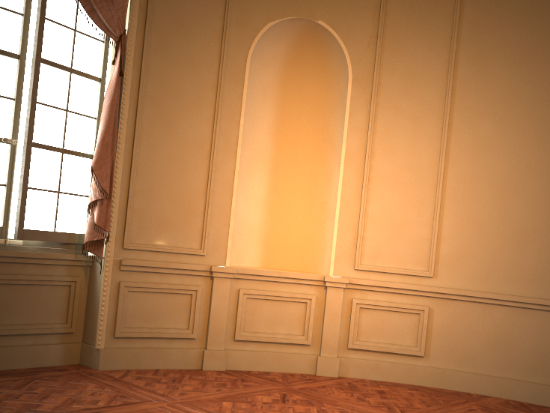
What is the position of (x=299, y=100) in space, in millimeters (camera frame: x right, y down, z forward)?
(241, -1005, 6409)

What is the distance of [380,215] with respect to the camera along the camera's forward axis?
5.93 meters

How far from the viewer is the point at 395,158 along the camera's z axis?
5.95 metres

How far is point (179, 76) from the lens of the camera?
222 inches

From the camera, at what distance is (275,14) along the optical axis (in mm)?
5944

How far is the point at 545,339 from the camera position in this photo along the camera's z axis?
17.7 feet

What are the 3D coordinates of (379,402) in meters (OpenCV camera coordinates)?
(0.79, 1.49, 4.94)

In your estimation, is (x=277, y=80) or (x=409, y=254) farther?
(x=277, y=80)

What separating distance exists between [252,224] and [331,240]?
77cm

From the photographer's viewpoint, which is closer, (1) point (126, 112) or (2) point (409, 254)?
(1) point (126, 112)

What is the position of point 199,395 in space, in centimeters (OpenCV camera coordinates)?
(-54, 135, 473)

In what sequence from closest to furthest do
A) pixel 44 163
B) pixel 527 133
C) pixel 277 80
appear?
pixel 44 163, pixel 527 133, pixel 277 80

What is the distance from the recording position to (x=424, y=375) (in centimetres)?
572

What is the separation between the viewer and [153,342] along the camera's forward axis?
218 inches

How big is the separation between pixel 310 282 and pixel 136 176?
5.71 ft

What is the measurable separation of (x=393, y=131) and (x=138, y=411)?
3.27 metres

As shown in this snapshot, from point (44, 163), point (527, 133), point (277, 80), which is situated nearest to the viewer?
point (44, 163)

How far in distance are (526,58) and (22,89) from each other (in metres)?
4.10

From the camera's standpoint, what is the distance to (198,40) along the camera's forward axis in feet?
18.8

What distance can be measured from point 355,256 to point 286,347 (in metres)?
1.02

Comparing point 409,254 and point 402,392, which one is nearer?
point 402,392

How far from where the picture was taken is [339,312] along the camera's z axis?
19.2ft

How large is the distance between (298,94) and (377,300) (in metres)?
2.09
